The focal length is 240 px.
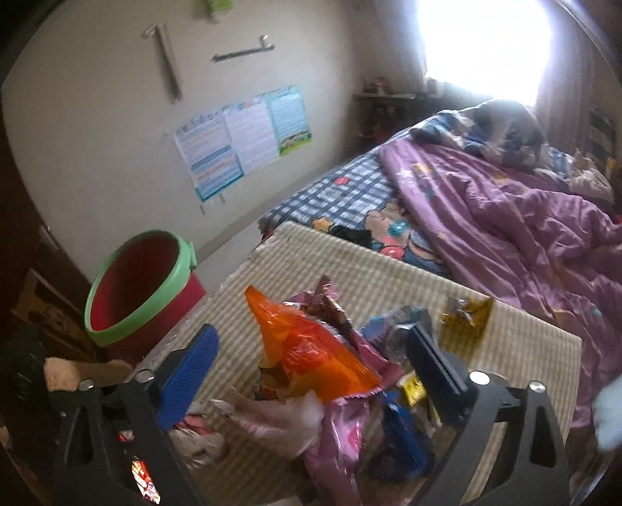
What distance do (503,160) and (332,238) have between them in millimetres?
1289

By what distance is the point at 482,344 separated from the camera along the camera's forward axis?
0.208 m

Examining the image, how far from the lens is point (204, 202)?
1.550m

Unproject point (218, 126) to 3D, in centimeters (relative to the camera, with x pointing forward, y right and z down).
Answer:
(136.6, -64.2, -93.3)

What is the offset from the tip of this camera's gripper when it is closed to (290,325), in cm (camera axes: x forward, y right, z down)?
(3.3, -1.6, 0.7)

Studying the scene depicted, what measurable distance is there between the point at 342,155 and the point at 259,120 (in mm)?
1156

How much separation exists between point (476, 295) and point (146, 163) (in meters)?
1.629

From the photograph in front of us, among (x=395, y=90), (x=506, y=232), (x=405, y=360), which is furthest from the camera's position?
(x=395, y=90)

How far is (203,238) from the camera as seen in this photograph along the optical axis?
65.37 inches

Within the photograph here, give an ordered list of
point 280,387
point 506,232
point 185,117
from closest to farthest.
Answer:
1. point 280,387
2. point 506,232
3. point 185,117

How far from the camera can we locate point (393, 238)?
843 millimetres

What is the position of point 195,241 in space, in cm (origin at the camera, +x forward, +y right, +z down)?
(161.7, -85.8, -15.5)

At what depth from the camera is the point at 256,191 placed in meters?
1.857

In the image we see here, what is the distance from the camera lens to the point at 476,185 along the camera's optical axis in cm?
86.1

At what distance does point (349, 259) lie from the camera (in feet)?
1.094

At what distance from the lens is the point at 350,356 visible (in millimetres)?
156

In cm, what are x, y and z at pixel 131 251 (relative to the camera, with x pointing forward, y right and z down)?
(38.9, -36.9, -2.3)

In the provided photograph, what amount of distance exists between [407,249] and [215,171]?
1382mm

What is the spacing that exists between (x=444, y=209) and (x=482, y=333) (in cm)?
76.8

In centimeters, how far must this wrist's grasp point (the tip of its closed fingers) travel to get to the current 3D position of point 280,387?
8.4

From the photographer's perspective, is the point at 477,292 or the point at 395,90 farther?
the point at 395,90

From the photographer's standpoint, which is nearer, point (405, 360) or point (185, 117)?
point (405, 360)

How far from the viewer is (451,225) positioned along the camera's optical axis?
0.767 m

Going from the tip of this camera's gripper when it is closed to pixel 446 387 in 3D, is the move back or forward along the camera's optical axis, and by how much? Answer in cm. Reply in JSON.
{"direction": "back", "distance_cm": 6.4}

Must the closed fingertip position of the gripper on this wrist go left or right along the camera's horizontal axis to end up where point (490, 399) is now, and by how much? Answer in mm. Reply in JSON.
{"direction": "right", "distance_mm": 53}

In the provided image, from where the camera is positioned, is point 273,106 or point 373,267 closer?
point 373,267

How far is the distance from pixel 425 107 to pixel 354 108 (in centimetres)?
81.9
